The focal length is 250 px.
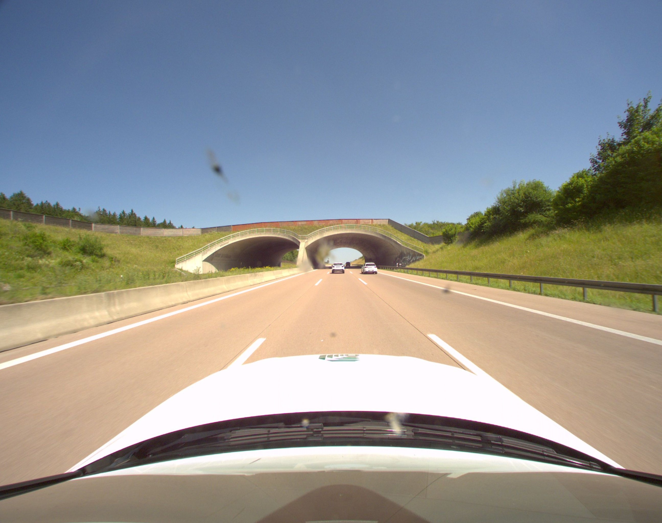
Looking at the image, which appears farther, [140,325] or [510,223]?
[510,223]

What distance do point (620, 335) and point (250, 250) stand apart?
74.4 meters

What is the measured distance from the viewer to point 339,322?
641 cm

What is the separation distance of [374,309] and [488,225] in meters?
30.1

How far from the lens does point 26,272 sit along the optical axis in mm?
24715

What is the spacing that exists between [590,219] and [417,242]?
33644mm

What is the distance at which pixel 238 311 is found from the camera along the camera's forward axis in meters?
8.04

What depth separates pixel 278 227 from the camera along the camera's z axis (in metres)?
62.5

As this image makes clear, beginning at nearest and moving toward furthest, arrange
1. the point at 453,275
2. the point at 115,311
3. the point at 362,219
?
the point at 115,311
the point at 453,275
the point at 362,219

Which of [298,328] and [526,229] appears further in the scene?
[526,229]

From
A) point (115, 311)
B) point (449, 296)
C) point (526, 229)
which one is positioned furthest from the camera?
point (526, 229)

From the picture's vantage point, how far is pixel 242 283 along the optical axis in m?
16.2

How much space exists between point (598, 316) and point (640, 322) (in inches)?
29.4

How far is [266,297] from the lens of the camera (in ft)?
36.5

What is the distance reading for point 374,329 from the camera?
5.65 metres

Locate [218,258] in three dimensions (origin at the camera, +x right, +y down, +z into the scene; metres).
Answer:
(-27.17, -0.27, 57.35)

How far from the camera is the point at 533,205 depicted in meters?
25.9

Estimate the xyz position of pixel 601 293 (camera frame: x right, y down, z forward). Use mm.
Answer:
(11056, 1366, 10291)

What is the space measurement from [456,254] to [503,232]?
234 inches

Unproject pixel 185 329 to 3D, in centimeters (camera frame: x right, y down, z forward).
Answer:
(-357, 163, 587)

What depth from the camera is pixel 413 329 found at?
5.60m

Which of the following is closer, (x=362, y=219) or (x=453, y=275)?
(x=453, y=275)

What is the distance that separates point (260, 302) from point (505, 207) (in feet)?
101
